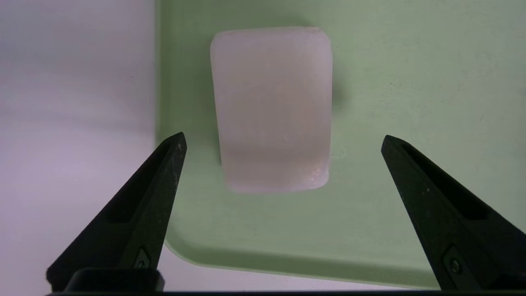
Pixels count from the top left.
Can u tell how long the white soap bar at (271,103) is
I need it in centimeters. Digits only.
8.4

